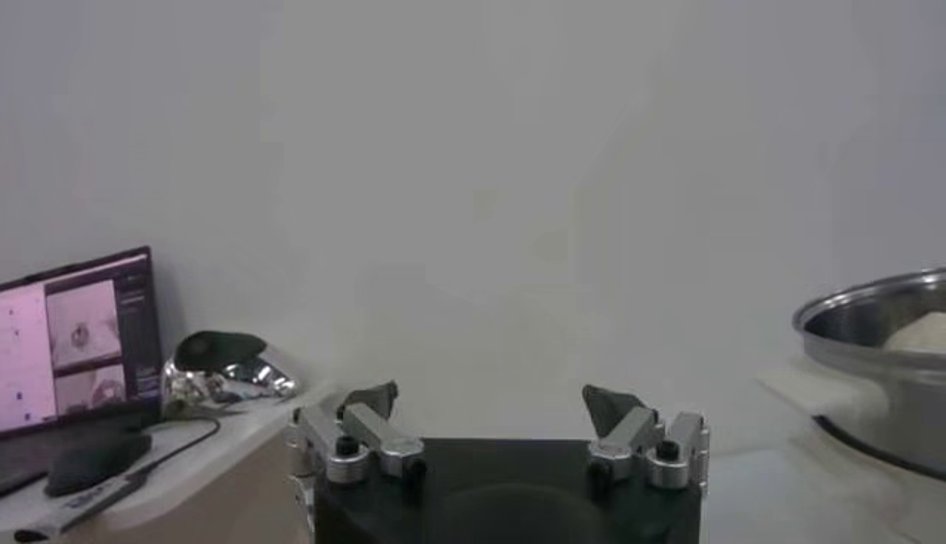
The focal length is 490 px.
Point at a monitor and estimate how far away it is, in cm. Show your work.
Pixel: (80, 340)
Opposite edges: (64, 268), (86, 417)
Apparent span = √((86 - 64)² + (417 - 268)²) = 151 px
Physical span ≈ 25.8 cm
Depth = focal length × physical span / apparent span = 490 × 25.8 / 151 = 83.7 cm
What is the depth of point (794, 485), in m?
0.556
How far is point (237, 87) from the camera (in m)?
0.777
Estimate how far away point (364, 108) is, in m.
0.738
